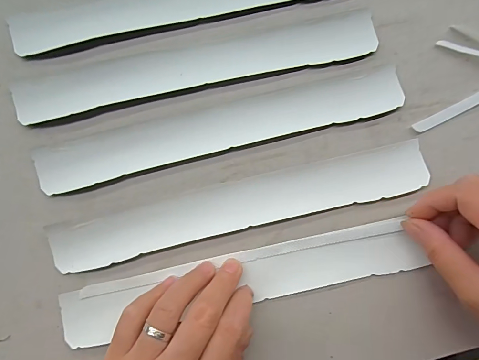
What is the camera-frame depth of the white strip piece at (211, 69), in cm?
22.7
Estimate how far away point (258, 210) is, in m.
0.219
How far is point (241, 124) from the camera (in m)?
0.223
